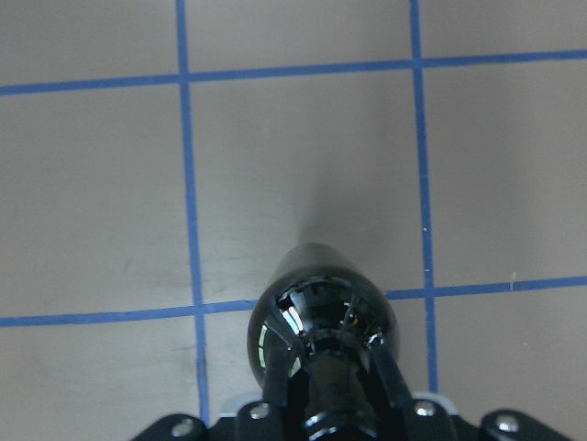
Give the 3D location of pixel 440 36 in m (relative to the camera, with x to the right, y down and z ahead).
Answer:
(0.148, -0.190, 0.439)

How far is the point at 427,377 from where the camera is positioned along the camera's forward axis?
0.45 meters

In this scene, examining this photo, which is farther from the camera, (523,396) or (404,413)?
(523,396)

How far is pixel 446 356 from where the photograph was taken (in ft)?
1.47

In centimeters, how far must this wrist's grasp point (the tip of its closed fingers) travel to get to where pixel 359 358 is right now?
1.6

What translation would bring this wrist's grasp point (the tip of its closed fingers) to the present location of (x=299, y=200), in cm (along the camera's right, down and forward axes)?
(-1.0, -7.8, 28.0)

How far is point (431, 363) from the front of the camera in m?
0.45

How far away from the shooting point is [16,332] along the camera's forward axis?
1.440 feet

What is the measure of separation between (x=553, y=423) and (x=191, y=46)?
0.55m

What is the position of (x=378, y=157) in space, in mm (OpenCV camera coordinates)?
(84, -65, 441)

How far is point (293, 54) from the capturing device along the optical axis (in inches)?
17.23

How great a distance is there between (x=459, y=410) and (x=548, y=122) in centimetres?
31.6

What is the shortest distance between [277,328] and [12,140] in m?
0.40

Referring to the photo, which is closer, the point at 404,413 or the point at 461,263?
the point at 404,413

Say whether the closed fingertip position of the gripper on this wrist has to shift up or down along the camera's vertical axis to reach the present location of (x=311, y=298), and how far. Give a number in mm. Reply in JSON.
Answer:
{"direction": "up", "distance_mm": 24}

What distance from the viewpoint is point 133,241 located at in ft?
1.44

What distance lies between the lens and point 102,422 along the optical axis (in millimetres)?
442

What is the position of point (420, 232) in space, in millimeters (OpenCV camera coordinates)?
(128, 14, 443)

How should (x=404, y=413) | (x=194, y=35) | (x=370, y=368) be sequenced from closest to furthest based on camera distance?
(x=404, y=413) < (x=370, y=368) < (x=194, y=35)

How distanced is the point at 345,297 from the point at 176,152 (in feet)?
1.01

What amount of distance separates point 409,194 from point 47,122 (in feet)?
1.25

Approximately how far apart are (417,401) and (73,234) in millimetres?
417

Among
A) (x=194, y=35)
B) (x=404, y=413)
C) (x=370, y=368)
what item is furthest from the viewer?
(x=194, y=35)

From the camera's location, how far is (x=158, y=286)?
440mm

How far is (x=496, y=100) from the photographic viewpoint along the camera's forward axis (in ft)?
1.45

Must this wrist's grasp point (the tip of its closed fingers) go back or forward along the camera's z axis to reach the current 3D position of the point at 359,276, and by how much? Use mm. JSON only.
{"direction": "forward", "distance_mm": 47}
